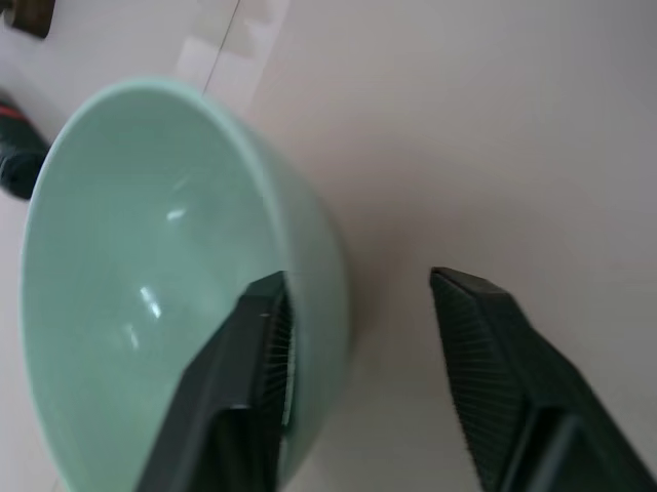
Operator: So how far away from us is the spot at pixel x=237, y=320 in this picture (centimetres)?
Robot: 7.3
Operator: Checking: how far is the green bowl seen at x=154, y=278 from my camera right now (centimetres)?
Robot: 17.0
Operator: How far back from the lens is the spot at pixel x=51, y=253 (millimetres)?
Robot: 149
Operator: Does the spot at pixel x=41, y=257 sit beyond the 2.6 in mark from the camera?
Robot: yes
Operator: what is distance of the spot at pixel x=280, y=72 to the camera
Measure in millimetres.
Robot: 170
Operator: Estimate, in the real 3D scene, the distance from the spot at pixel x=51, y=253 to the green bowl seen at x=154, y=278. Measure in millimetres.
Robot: 38
